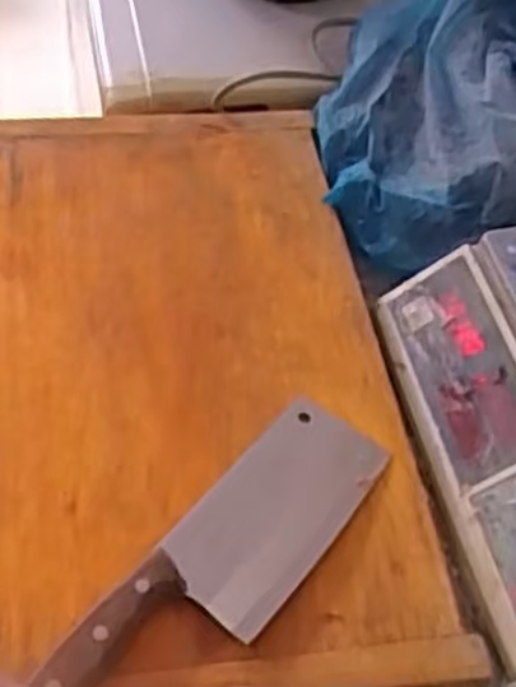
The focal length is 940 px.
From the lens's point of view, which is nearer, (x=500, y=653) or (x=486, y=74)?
(x=500, y=653)

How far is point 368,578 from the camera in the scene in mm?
670

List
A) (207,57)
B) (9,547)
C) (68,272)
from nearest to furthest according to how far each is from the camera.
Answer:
(9,547)
(68,272)
(207,57)

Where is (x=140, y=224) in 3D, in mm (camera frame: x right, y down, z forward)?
(-108, -109, 863)

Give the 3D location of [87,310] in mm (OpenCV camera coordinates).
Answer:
(-143, -28, 789)

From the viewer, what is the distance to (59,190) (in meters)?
0.888

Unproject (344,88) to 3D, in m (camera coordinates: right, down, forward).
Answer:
(0.086, -0.253, 0.929)

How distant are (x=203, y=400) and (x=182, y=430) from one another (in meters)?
0.031

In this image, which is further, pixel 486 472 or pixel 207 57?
pixel 207 57

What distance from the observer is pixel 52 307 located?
0.788 meters

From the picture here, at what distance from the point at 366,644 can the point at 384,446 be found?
155mm

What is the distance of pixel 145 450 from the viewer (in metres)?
0.706

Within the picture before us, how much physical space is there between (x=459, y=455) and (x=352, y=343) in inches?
4.92

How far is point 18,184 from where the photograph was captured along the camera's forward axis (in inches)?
34.65

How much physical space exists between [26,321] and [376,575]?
1.131 feet

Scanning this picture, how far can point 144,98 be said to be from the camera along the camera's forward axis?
0.983 m

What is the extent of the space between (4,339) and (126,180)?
8.93 inches

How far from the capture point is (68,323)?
0.778 m

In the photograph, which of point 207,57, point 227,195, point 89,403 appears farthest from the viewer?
point 207,57

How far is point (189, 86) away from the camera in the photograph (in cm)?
100.1

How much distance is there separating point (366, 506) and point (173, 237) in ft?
1.012

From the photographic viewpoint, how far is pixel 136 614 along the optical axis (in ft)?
1.988
